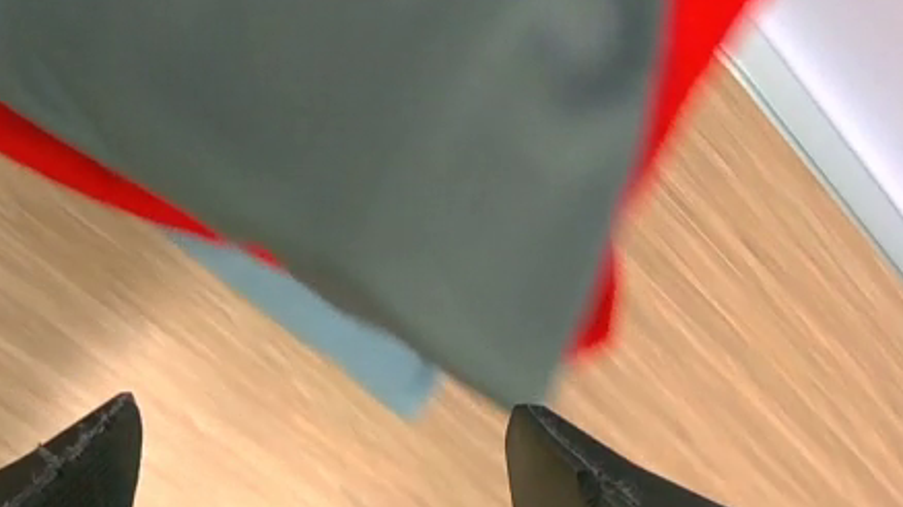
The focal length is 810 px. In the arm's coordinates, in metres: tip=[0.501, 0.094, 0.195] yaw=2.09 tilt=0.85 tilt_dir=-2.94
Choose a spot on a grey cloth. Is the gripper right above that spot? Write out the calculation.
Grey cloth: at (361, 42)
Going straight down, the gripper lands at: (182, 330)
Error right in the picture ≈ 0.036 m
Error up in the picture ≈ 0.090 m
Picture right, in the arm's axes = (cos(yaw), sin(yaw)) = (cos(2.09), sin(2.09)) = (-0.496, 0.868)
Picture up, in the arm's axes = (-sin(yaw), cos(yaw)) = (-0.868, -0.496)
Move = error right × picture right + error up × picture up = 0.036 × (-0.496, 0.868) + 0.090 × (-0.868, -0.496) = (-0.096, -0.013) m
Target = tip + move = (0.501, 0.094) + (-0.096, -0.013) = (0.405, 0.081) m
Length of the move = √((-0.096)² + (-0.013)²) = 0.097 m
Lined up (within 0.02 m)? 0.097 ≥ 0.02, so no
